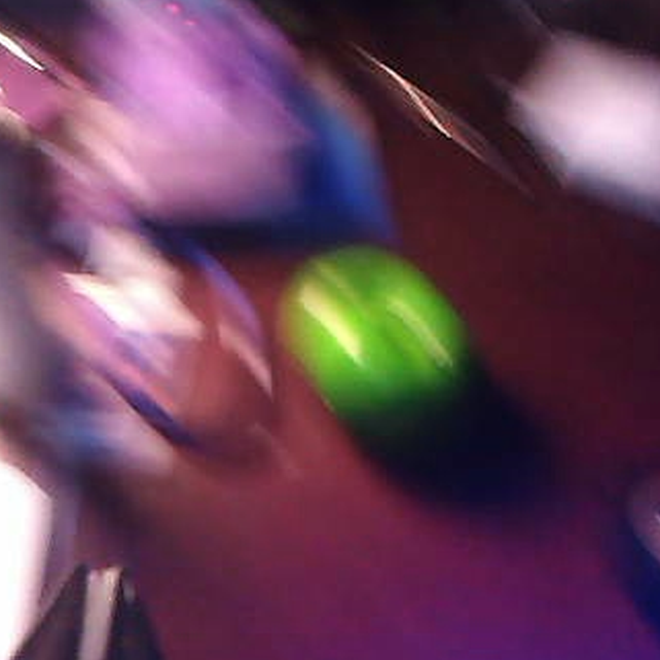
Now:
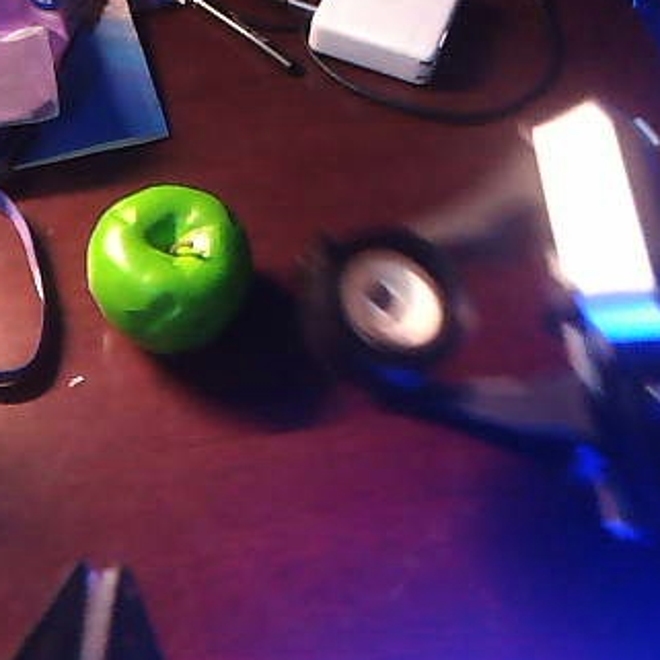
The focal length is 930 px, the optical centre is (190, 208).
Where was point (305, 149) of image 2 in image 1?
[536, 261]
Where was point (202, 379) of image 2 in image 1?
[421, 484]
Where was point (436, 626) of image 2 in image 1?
out of view
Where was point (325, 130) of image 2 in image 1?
[558, 244]
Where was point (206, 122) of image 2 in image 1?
[432, 225]
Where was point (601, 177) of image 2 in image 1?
out of view
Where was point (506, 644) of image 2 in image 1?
out of view
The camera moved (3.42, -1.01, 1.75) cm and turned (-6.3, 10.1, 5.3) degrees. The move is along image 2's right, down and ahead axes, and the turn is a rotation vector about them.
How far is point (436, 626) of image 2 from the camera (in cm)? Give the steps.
Match in image 1: out of view, so can't triangulate
Depth by eye ≈ 40.2 cm
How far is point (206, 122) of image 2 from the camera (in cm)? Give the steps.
Match in image 1: (432, 225)
Lens distortion: small
With the camera's turn undone = (432, 225) rotated by (6.3, -10.1, -5.3) degrees = (260, 109)
Parallax in x = 260 − 206 = 54 px
Pixels from centre = 260 − 190 = 70 px
Depth = (focal length × move right − pixels from centre × move ahead) / parallax = (930 × 3.42 − 70 × 1.75) / 54 = (3180.6 − 122.5) / 54 = 3058.1 / 54 = 56.6 cm
